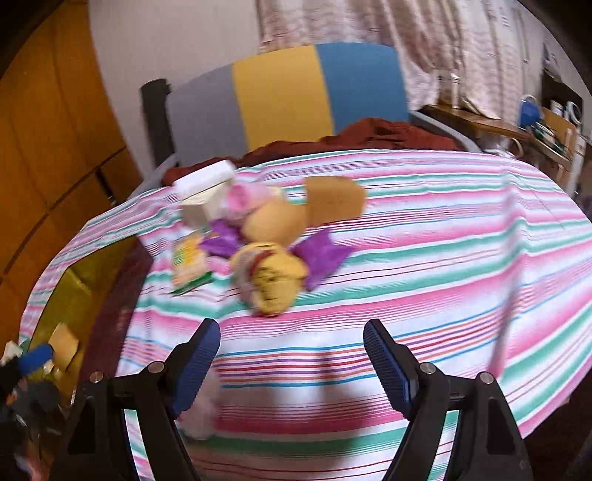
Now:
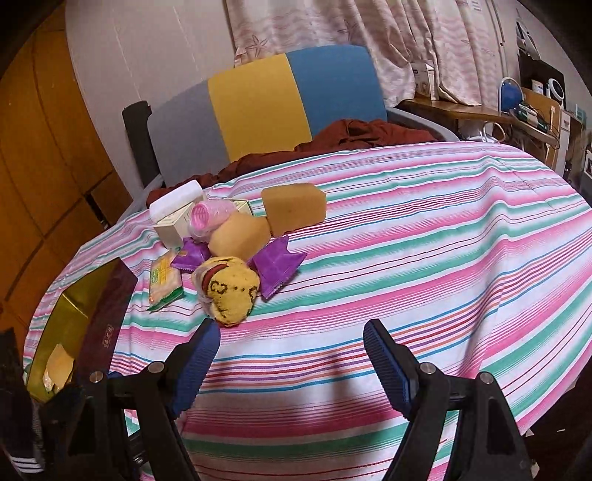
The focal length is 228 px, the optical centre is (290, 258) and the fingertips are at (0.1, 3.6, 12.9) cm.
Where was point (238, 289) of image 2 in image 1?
[287, 278]
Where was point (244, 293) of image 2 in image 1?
[292, 283]
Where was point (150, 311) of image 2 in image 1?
[173, 295]
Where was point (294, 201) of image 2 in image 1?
[337, 193]
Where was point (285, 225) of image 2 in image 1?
[325, 216]
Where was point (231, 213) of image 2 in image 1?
[269, 198]
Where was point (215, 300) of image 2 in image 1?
[262, 288]
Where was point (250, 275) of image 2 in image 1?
[295, 264]
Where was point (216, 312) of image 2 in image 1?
[259, 300]
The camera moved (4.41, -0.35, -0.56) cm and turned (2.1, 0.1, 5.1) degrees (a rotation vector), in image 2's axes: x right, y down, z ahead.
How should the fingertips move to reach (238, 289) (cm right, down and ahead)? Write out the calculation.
Same point in image 1: (287, 278)
Lens distortion: small
With the camera's turn undone = (287, 278) rotated by (-2.1, -0.1, -5.1) degrees = (289, 287)
Disparity in x = 289 − 238 = 51 px
Pixels from centre = 289 − 290 = -1 px
Depth = (focal length × move right − pixels from centre × move ahead) / disparity = (228 × 4.41 − (-1) × (-0.56)) / 51 = (1005.48 − 0.56) / 51 = 1004.92 / 51 = 19.7 cm
Right of the camera = (x − centre x) × depth / focal length = (238 − 290) × 19.7 / 228 = -4.5 cm
Down from the camera = (y − centre y) × depth / focal length = (289 − 258) × 19.7 / 228 = 2.7 cm
Offset = (right, down, depth) − fingertips = (-4.5, 2.7, 19.7) − (0.1, 3.6, 12.9) = (-4.6, -0.9, 6.8) cm
Would closing now pinch that exact spot? no
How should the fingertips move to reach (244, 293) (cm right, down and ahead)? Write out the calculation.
Same point in image 1: (292, 283)
Lens distortion: small
With the camera's turn undone = (292, 283) rotated by (-2.1, -0.1, -5.1) degrees = (294, 291)
Disparity in x = 294 − 244 = 50 px
Pixels from centre = 294 − 290 = 4 px
Depth = (focal length × move right − pixels from centre × move ahead) / disparity = (228 × 4.41 − 4 × (-0.56)) / 50 = (1005.48 − (-2.24)) / 50 = 1007.72 / 50 = 20.2 cm
Right of the camera = (x − centre x) × depth / focal length = (244 − 290) × 20.2 / 228 = -4.1 cm
Down from the camera = (y − centre y) × depth / focal length = (293 − 258) × 20.2 / 228 = 3.1 cm
Offset = (right, down, depth) − fingertips = (-4.1, 3.1, 20.2) − (0.1, 3.6, 12.9) = (-4.2, -0.5, 7.3) cm
Would closing now pinch that exact spot? no
